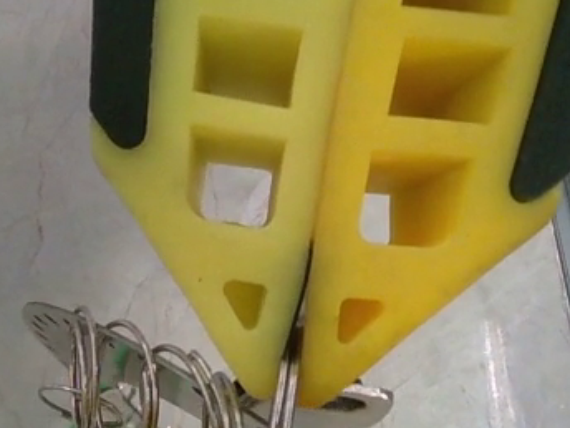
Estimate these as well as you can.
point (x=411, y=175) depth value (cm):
8
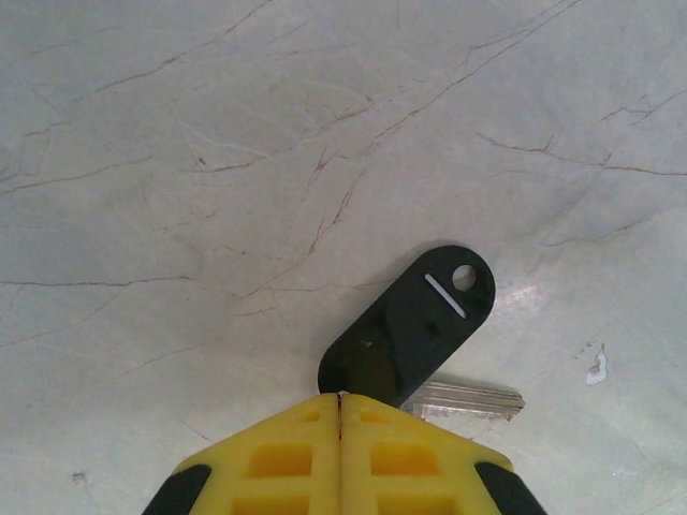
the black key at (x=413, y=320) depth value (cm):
10
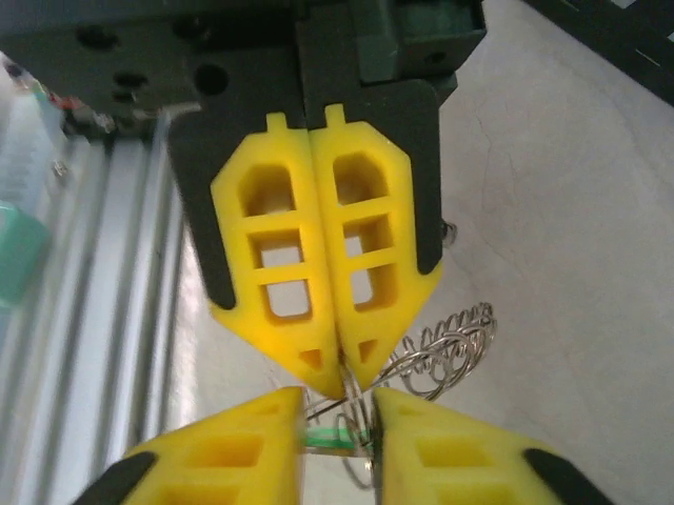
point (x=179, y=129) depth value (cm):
8
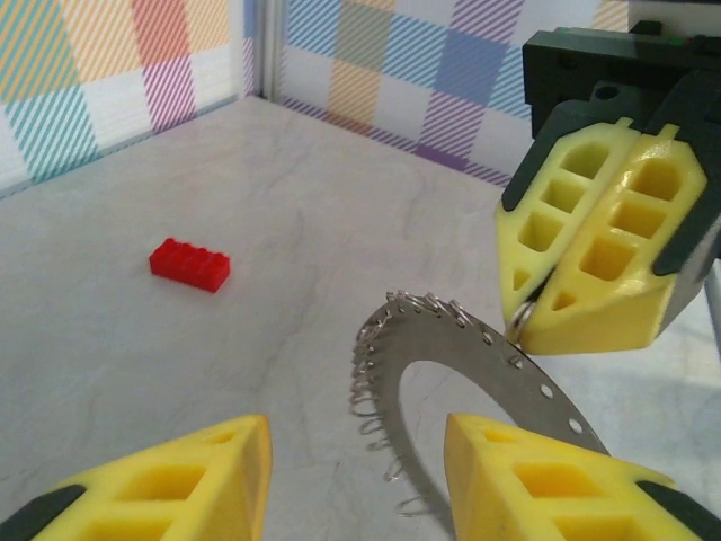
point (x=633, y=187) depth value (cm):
11
